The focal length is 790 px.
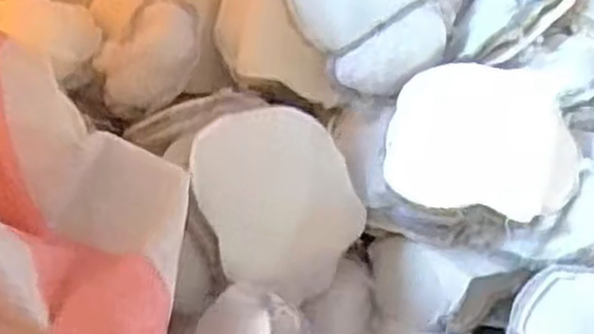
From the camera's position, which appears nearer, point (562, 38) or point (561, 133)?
point (561, 133)

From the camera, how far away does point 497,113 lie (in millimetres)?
693

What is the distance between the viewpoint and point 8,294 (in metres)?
0.549

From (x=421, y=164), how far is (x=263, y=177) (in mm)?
141

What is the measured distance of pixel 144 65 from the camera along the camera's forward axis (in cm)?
81.6

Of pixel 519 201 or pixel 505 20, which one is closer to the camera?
pixel 519 201

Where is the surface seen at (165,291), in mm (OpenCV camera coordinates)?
(-94, 89, 576)

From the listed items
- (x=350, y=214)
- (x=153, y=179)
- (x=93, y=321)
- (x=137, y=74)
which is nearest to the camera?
(x=93, y=321)

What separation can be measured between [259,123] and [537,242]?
26.7cm

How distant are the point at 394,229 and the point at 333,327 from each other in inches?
4.36

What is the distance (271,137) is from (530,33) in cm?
27.2

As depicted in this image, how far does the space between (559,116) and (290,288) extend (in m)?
0.290

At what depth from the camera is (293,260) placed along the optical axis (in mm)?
714

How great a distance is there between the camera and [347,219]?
0.731 metres

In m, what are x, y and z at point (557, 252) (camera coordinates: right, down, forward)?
(0.224, 0.073, 0.666)

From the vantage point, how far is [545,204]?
66.9 centimetres

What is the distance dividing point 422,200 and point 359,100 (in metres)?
0.143

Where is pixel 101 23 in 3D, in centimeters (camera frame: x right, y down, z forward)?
(-20.7, -15.2, 87.6)

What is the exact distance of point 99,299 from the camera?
571 millimetres

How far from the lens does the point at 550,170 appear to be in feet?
2.201

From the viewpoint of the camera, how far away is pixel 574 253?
0.652 m

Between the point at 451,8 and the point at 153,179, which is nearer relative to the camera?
the point at 153,179

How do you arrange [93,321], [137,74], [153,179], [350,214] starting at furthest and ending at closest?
[137,74]
[350,214]
[153,179]
[93,321]
